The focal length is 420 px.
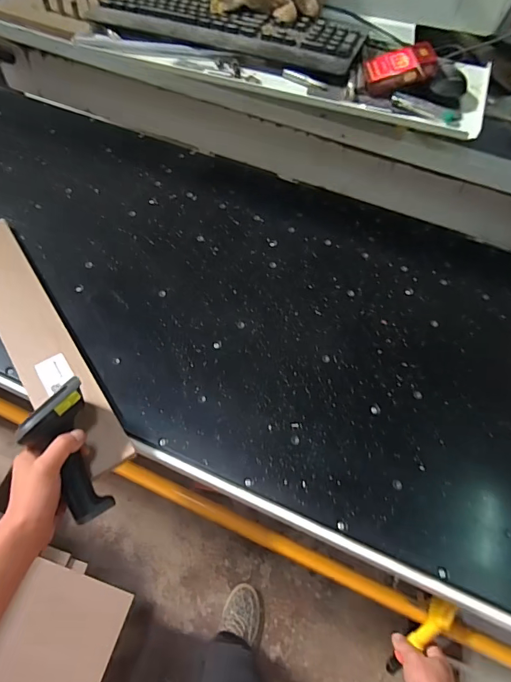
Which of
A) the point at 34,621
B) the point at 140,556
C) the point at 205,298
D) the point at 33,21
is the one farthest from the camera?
the point at 140,556

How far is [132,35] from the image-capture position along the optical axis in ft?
2.254

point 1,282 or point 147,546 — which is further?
point 147,546

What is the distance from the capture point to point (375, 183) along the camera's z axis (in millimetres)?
1104

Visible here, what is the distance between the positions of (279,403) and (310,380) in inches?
2.38

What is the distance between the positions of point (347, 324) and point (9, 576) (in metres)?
0.550

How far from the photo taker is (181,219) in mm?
777

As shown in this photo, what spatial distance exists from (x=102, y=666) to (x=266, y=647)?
0.510 m

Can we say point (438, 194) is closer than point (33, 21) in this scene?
No

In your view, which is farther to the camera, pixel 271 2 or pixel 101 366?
pixel 271 2

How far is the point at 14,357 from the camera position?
575 millimetres

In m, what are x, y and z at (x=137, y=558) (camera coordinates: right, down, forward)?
(-0.384, 0.704, 1.335)

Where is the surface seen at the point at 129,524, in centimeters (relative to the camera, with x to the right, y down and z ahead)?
(-42.2, 61.0, 136.9)

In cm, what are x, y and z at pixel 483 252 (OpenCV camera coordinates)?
(42.7, -16.6, 82.7)

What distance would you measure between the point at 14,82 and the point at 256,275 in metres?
1.088

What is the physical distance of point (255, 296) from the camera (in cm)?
70.0

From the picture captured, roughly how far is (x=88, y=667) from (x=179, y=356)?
36.51 inches

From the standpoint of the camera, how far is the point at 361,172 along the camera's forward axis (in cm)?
109.4

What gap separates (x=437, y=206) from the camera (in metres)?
1.100

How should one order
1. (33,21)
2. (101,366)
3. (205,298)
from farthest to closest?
1. (33,21)
2. (205,298)
3. (101,366)

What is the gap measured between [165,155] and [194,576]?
1.227 metres

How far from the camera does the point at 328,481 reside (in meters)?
0.552

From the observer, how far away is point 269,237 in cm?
77.7
